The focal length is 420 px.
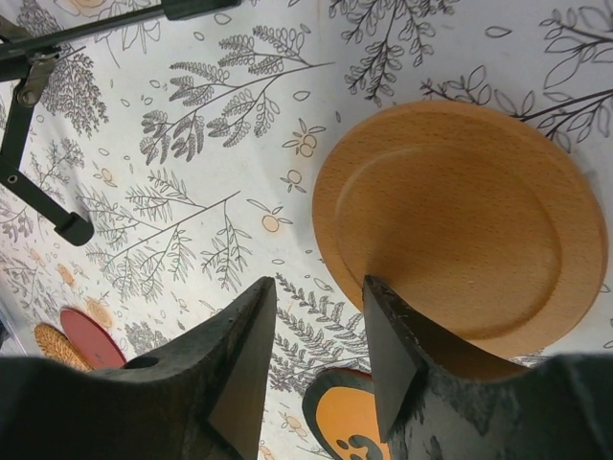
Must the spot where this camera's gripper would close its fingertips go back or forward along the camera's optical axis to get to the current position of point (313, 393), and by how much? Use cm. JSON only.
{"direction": "forward", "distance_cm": 6.6}

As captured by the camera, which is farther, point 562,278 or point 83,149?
point 83,149

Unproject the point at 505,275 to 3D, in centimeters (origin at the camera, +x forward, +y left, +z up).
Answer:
(11.7, -5.7, -1.3)

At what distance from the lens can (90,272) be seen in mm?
298

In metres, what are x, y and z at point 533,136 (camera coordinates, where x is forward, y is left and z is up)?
(0.098, -0.055, 0.023)

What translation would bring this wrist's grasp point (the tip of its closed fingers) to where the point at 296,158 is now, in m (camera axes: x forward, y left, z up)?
(0.001, 0.008, 0.046)

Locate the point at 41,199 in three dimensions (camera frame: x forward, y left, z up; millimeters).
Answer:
(223, 140, 16)

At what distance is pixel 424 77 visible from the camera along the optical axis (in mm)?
112

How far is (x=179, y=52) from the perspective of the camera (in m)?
0.156

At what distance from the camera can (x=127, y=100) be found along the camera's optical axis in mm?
185

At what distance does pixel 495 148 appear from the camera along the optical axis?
0.102m

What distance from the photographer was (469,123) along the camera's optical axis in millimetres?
103

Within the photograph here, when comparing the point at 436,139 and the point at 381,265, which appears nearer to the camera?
the point at 436,139

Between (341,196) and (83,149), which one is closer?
(341,196)

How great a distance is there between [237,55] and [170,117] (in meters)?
0.049

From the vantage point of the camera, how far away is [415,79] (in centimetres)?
11.4

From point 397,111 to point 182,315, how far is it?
19.4cm

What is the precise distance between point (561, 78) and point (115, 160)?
19.6 centimetres

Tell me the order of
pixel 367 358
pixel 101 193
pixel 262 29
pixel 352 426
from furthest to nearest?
pixel 101 193 > pixel 352 426 > pixel 367 358 > pixel 262 29

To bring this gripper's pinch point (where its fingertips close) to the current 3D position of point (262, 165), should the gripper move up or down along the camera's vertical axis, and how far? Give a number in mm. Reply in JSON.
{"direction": "up", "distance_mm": 45}

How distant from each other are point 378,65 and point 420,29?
15 mm

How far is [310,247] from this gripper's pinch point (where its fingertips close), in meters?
0.023

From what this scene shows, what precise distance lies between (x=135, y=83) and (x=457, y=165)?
139 millimetres

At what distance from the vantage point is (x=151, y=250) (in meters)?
0.237

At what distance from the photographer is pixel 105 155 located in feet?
0.709

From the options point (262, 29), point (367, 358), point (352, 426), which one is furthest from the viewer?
point (352, 426)

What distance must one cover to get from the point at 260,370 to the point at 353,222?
56 mm
